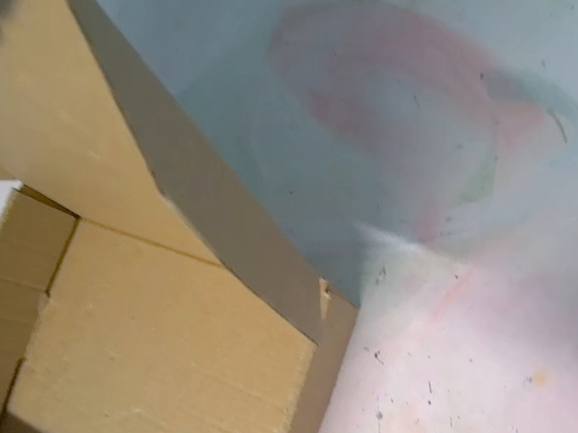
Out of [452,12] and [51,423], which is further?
[51,423]

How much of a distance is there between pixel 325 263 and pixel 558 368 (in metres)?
0.120

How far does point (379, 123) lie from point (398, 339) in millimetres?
109

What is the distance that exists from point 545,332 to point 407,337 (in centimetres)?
6.2

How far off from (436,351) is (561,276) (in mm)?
64

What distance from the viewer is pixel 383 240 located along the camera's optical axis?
242mm

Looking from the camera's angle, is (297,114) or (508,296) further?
(297,114)

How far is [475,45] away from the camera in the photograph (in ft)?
0.840

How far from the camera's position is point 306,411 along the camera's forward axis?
20.5cm

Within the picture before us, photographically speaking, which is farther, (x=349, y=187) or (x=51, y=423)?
(x=51, y=423)

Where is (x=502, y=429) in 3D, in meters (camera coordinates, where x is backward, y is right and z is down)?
(-0.188, 0.092, 0.085)

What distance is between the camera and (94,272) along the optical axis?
1.040 feet

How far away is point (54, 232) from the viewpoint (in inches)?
12.70

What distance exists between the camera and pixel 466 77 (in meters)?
0.252

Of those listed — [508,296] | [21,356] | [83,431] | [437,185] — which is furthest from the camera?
[21,356]

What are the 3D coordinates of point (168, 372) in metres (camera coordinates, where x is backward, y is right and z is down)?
(-0.271, -0.064, 0.081)

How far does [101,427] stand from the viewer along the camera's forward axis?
0.914 ft

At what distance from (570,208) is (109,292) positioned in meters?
0.256

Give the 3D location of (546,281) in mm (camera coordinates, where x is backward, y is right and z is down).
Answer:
(-201, 115, 27)

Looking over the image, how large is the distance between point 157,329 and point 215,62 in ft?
0.517

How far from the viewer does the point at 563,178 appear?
21.4 centimetres

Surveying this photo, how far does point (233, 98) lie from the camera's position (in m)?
0.317

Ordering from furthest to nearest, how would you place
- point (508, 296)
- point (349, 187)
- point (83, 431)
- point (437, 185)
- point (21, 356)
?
1. point (21, 356)
2. point (83, 431)
3. point (349, 187)
4. point (437, 185)
5. point (508, 296)
